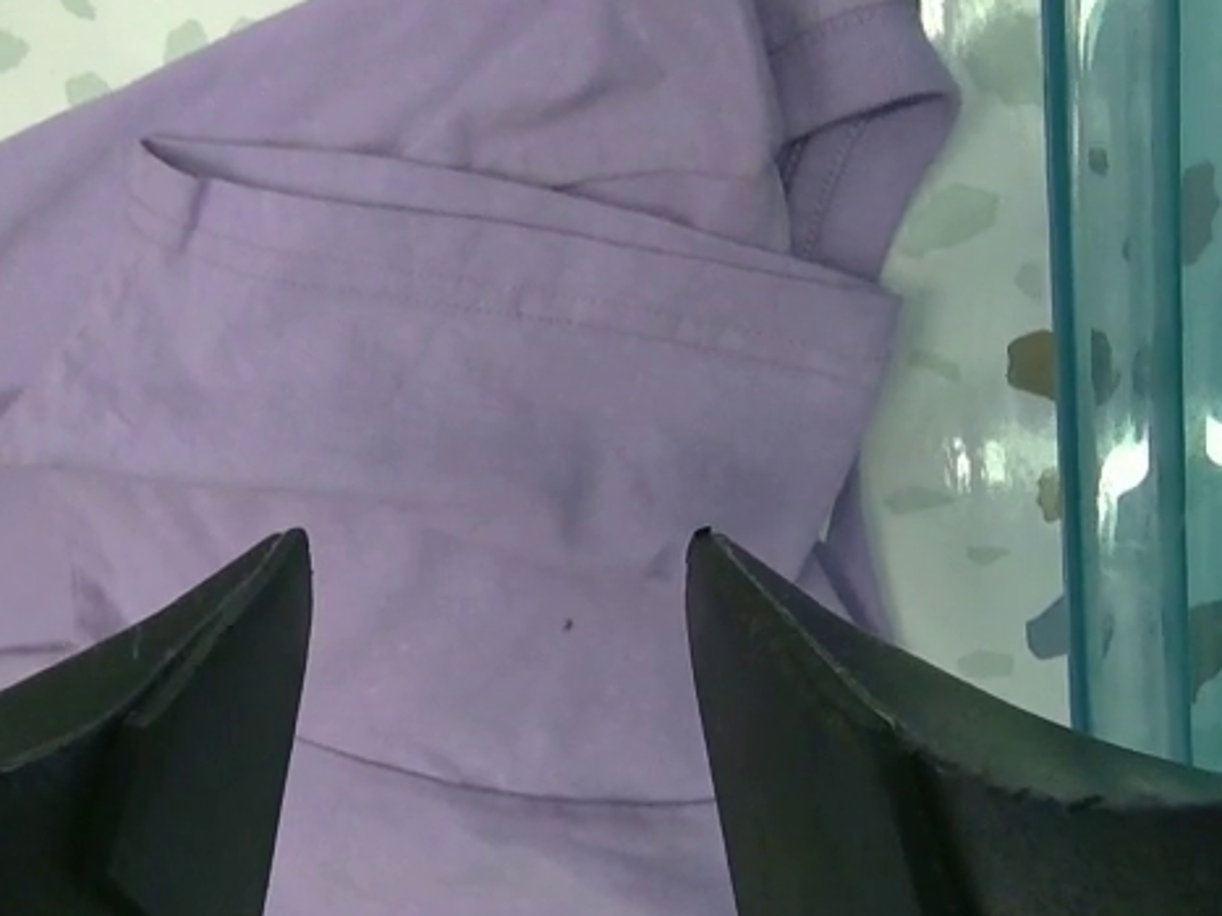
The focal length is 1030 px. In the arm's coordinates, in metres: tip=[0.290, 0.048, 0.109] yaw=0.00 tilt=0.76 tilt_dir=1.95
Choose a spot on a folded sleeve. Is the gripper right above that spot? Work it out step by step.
Folded sleeve: at (433, 312)
Spot straight below the gripper: (644, 433)
Error right in the image ≈ -0.053 m
Error up in the image ≈ 0.027 m
Image right, in the arm's axes = (cos(yaw), sin(yaw)) = (cos(0.00), sin(0.00)) = (1.000, 0.000)
Image up, in the arm's axes = (-sin(yaw), cos(yaw)) = (0.000, 1.000)
Move = error right * image right + error up * image up = -0.053 * (1.000, 0.000) + 0.027 * (0.000, 1.000) = (-0.053, 0.027) m
New position = tip + move = (0.290, 0.048) + (-0.053, 0.027) = (0.237, 0.075) m
Length of the move = sqrt((-0.053)^2 + 0.027^2) = 0.059 m
Lined up (within 0.02 m)? 0.059 >= 0.02, so no
